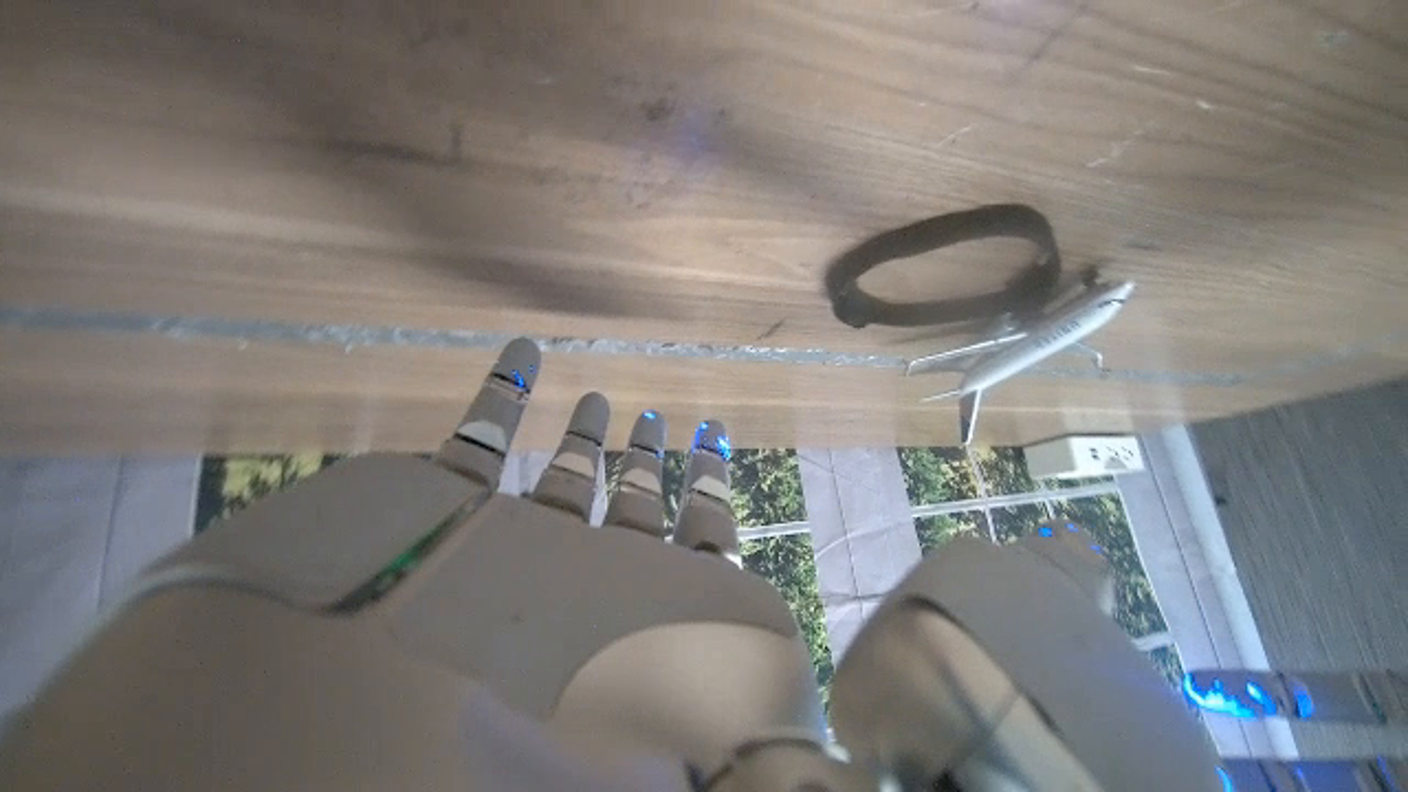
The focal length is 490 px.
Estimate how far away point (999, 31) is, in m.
0.117
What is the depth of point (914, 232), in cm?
19.1
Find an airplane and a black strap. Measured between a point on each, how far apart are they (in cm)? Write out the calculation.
Airplane: pixel (1019, 344), depth: about 27.1 cm
Black strap: pixel (1004, 218), depth: about 18.7 cm
Offset in the image plane: about 6.7 cm
Depth offset = 27.1 - 18.7 = 8.4 cm
Total distance = sqrt(offset in the image plane^2 + depth offset^2) = sqrt(6.7^2 + 8.4^2) = 10.7 cm
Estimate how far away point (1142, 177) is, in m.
0.172
